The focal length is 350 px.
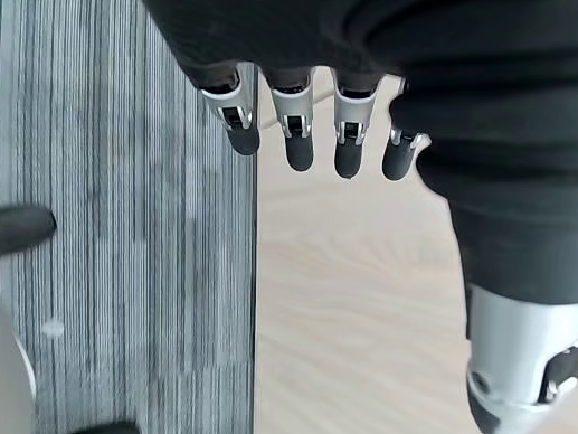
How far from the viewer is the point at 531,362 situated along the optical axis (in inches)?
2.52

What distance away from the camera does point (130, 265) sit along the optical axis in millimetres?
611

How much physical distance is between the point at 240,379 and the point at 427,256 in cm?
51.9

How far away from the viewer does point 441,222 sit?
0.34 meters

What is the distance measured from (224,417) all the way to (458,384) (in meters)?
0.53

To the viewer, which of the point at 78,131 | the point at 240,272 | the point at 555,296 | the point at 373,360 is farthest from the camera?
the point at 240,272

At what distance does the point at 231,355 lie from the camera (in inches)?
27.48

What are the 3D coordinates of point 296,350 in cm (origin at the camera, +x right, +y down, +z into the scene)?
(1.3, 23.1, 58.4)

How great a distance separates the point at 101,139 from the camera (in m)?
0.60

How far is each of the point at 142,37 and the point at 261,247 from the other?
0.41m

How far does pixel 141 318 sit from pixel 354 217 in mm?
413

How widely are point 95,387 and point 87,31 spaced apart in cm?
55.4

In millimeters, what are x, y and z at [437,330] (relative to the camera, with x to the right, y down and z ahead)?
(155, 118, 344)

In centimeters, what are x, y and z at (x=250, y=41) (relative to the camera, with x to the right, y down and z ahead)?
(-0.7, -3.6, 7.8)

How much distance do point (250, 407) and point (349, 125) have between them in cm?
71.6

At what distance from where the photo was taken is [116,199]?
1.990 feet

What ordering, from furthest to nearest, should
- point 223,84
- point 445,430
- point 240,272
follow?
point 240,272, point 445,430, point 223,84

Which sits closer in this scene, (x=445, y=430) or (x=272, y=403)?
(x=445, y=430)

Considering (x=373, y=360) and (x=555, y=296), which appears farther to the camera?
(x=373, y=360)

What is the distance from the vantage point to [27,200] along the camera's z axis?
1.778ft

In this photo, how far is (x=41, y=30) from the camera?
568 mm

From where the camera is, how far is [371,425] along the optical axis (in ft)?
1.38

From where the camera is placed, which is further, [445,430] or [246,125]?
[445,430]
